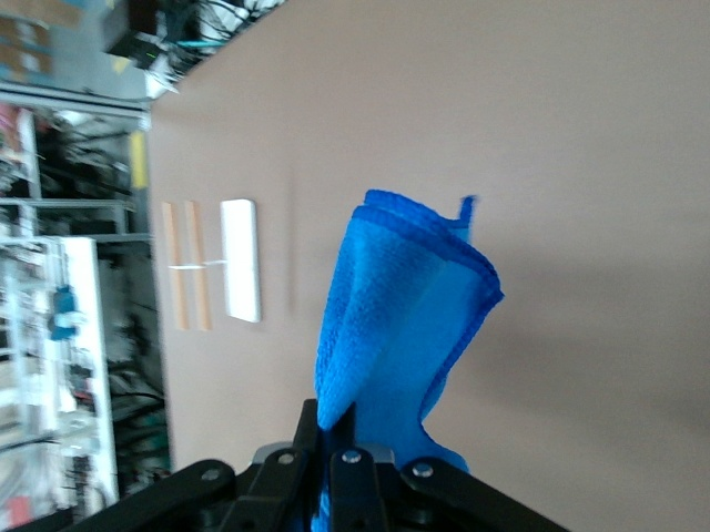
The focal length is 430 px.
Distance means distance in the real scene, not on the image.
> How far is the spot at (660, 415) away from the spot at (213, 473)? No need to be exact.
approximately 384 mm
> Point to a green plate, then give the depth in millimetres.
This photo doesn't show any green plate.
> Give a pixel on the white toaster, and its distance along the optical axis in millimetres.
I can't find the white toaster in this picture.
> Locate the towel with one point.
(399, 310)
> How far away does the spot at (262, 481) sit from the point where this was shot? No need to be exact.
approximately 106 mm
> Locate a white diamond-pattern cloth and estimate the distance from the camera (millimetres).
I don't see any white diamond-pattern cloth in this image.
